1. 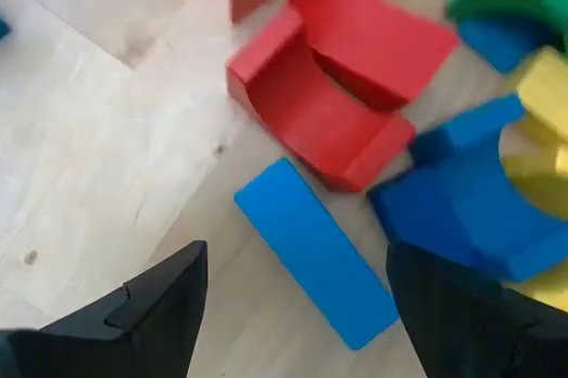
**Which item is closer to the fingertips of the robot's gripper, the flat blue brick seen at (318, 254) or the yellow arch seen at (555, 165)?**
The flat blue brick.

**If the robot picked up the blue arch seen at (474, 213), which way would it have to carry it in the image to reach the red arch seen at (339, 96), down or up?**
Up.

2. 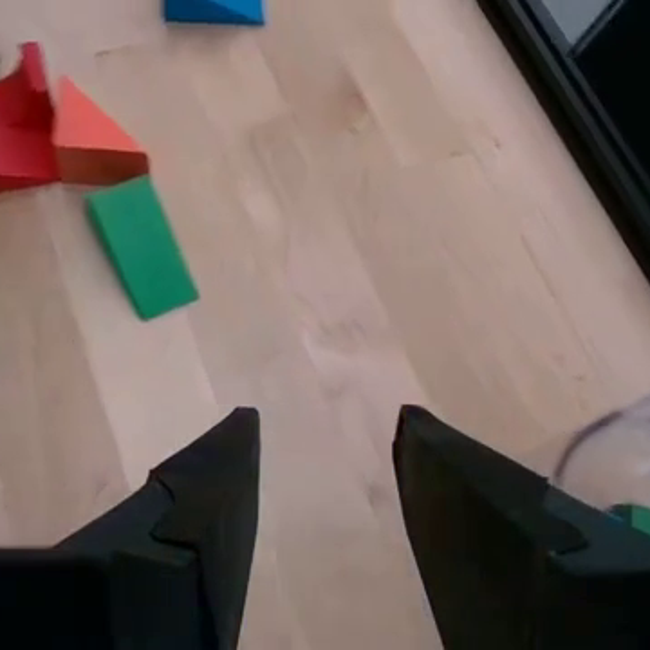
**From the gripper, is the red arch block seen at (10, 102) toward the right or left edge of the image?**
Left.

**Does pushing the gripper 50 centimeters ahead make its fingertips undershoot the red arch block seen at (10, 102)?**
Nope.

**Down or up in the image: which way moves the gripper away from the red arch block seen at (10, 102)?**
Down.

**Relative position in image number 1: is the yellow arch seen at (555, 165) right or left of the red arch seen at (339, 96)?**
Right.

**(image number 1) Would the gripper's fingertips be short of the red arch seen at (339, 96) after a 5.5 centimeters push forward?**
Nope.

